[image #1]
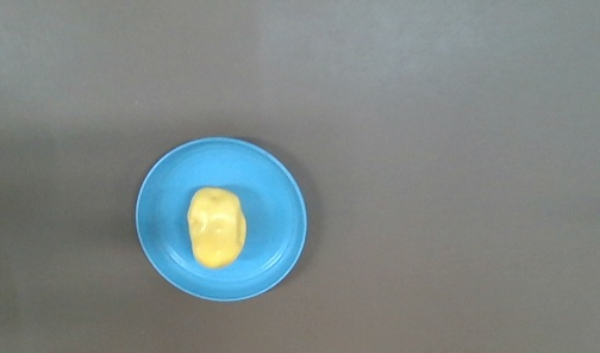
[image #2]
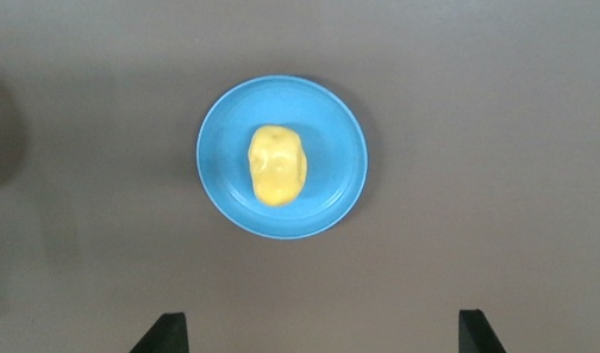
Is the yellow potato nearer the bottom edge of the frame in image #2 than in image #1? no
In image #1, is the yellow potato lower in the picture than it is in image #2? yes
